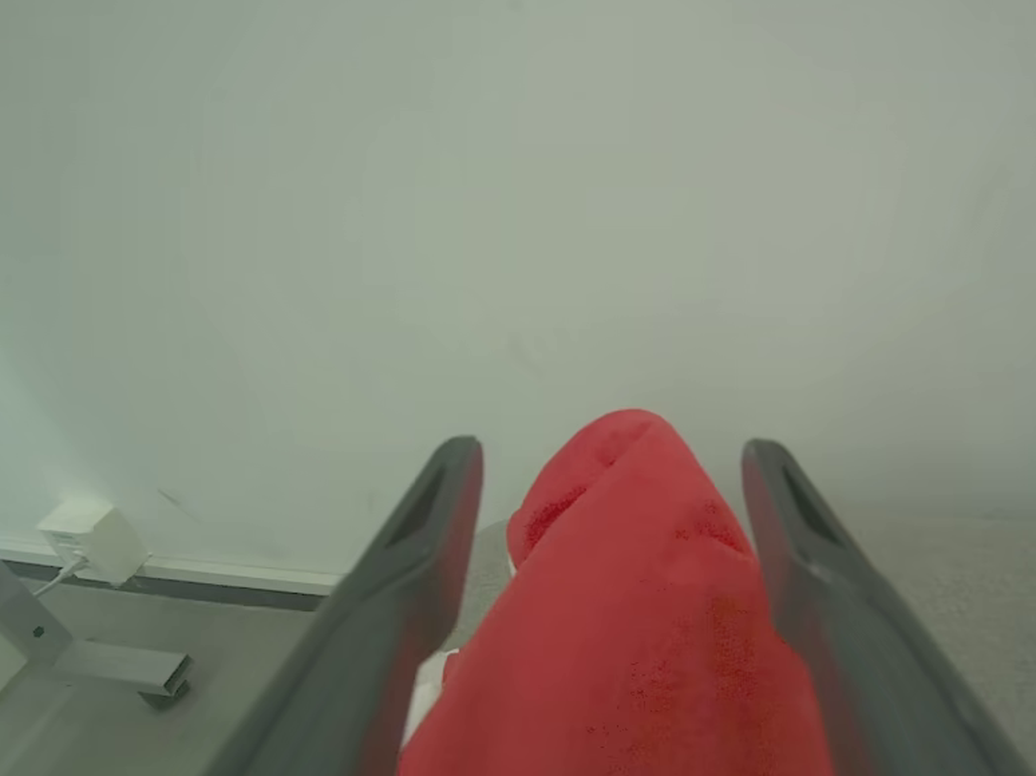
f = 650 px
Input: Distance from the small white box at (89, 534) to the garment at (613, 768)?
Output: 83.3 cm.
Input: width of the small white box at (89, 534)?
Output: 11.6 cm.
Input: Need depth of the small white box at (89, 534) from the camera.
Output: 72.6 cm.
